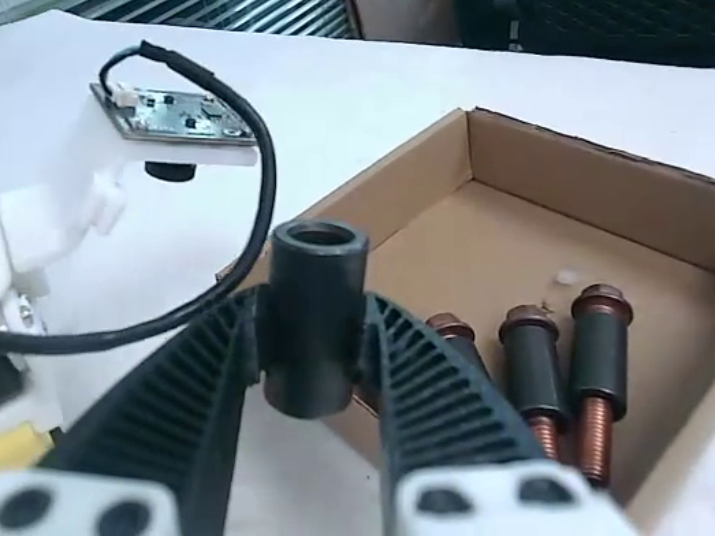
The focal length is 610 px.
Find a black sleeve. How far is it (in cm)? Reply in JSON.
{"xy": [317, 270], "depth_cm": 11.7}
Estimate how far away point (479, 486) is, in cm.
7.6
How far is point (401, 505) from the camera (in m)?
0.07
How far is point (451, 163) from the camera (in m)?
0.34
